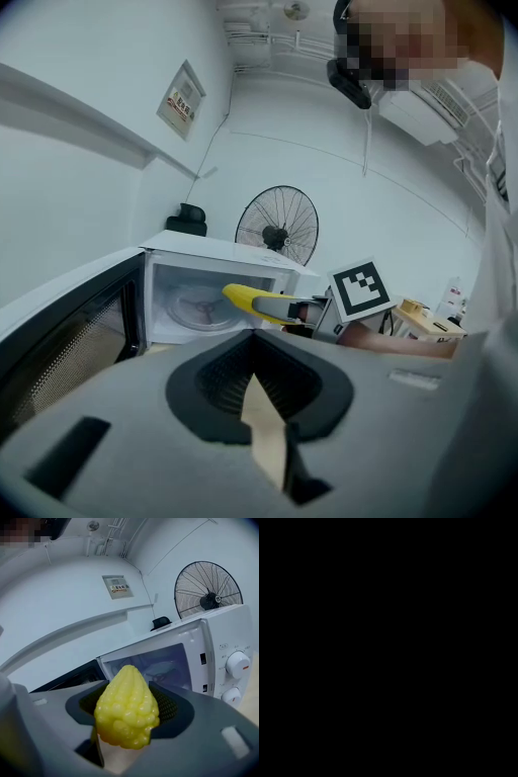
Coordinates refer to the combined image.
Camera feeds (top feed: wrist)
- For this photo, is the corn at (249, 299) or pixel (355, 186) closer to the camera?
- the corn at (249, 299)
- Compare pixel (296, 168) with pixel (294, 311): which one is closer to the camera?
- pixel (294, 311)
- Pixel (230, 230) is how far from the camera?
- 164.0 cm
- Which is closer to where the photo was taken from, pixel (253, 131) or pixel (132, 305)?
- pixel (132, 305)
